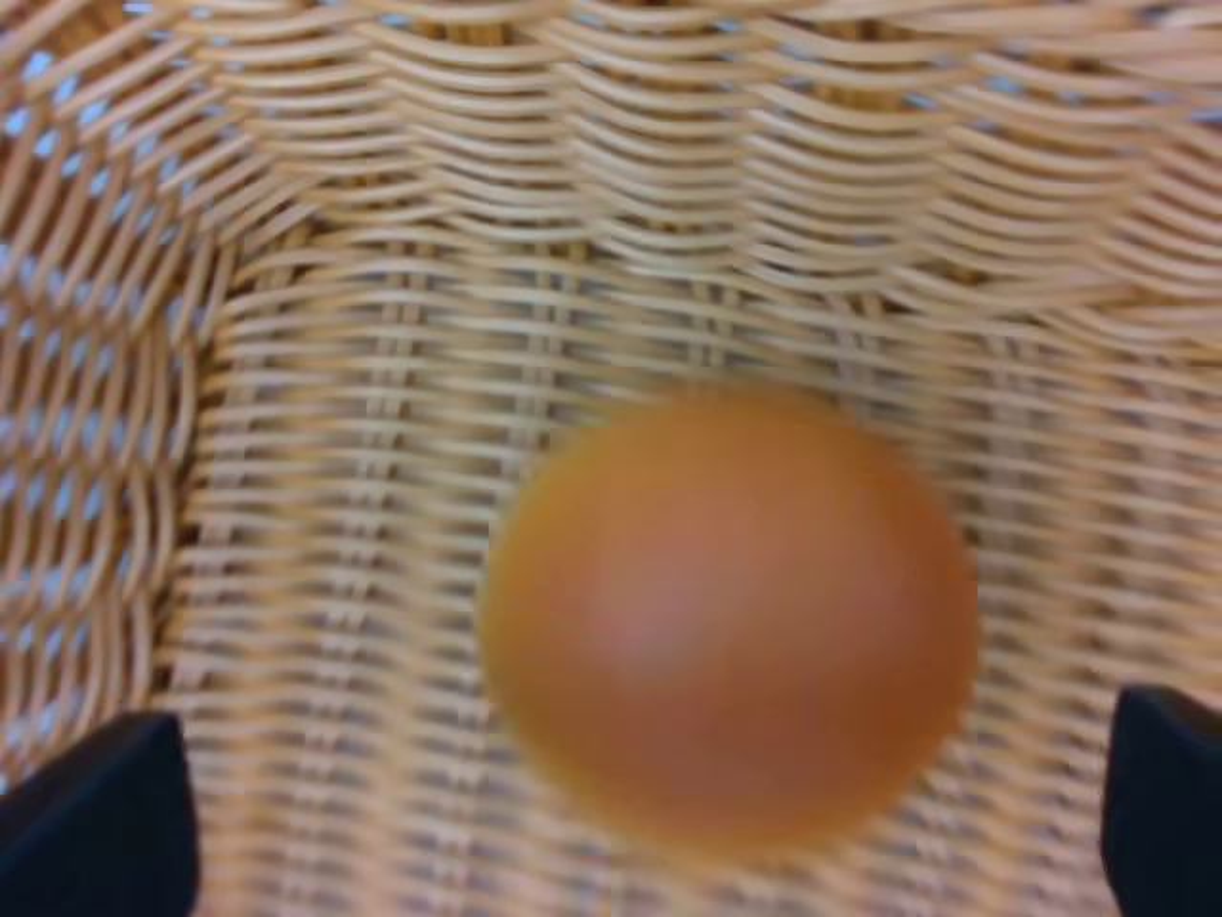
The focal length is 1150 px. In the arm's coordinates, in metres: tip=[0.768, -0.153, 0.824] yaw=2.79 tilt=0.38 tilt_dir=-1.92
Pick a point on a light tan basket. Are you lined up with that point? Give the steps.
Light tan basket: pixel (333, 253)
Going straight down, the gripper lands at: (645, 698)
Error right in the picture: about -0.050 m
Error up in the picture: about 0.066 m
Picture right, in the arm's axes = (cos(yaw), sin(yaw)) = (cos(2.79), sin(2.79)) = (-0.939, 0.344)
Picture up, in the arm's axes = (-sin(yaw), cos(yaw)) = (-0.344, -0.939)
Move = error right * picture right + error up * picture up = -0.050 * (-0.939, 0.344) + 0.066 * (-0.344, -0.939) = (0.024, -0.079) m
Goal = tip + move = (0.768, -0.153) + (0.024, -0.079) = (0.792, -0.232) m
Distance to move = sqrt(0.024^2 + (-0.079)^2) = 0.083 m
Lined up (within 0.02 m)? 0.083 >= 0.02, so no
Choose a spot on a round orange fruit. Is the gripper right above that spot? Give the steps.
Round orange fruit: pixel (732, 635)
Going straight down, the gripper lands at: (645, 698)
Error right in the picture: about 0.011 m
Error up in the picture: about 0.008 m
Picture right, in the arm's axes = (cos(yaw), sin(yaw)) = (cos(2.79), sin(2.79)) = (-0.939, 0.344)
Picture up, in the arm's axes = (-sin(yaw), cos(yaw)) = (-0.344, -0.939)
Move = error right * picture right + error up * picture up = 0.011 * (-0.939, 0.344) + 0.008 * (-0.344, -0.939) = (-0.013, -0.004) m
Goal = tip + move = (0.768, -0.153) + (-0.013, -0.004) = (0.755, -0.157) m
Distance to move = sqrt((-0.013)^2 + (-0.004)^2) = 0.014 m
Lined up (within 0.02 m)? 0.014 < 0.02, so yes
